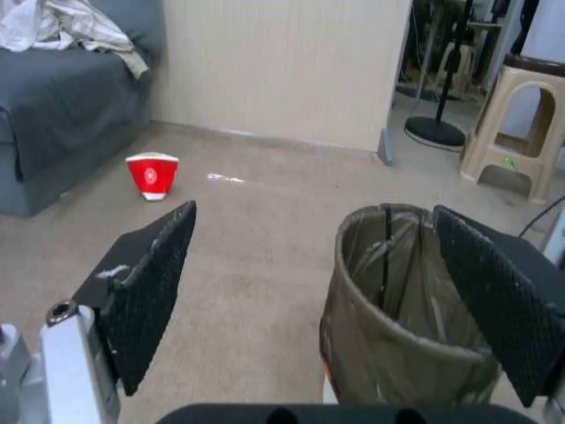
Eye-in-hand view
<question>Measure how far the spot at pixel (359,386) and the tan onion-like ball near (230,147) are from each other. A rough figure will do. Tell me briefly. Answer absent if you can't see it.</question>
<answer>absent</answer>
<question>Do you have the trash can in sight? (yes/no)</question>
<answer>yes</answer>
